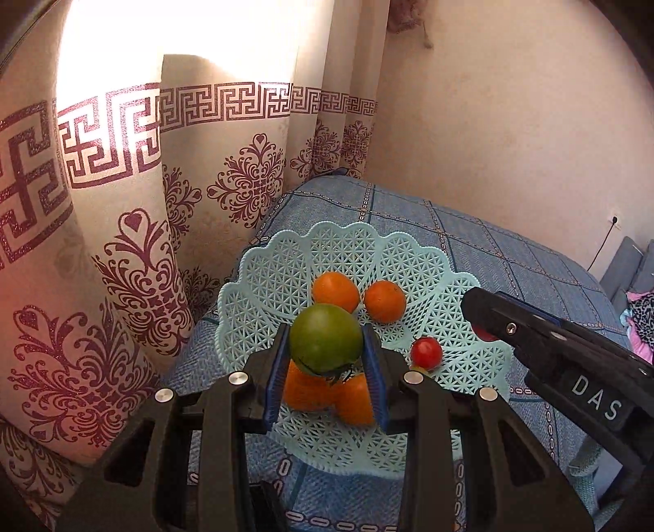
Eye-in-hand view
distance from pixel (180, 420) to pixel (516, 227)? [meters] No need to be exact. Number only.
1.38
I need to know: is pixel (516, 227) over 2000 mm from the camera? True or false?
false
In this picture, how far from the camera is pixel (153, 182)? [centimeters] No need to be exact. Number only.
11
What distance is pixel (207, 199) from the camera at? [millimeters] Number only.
304
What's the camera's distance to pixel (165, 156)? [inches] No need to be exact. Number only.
9
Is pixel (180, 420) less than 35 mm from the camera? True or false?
false
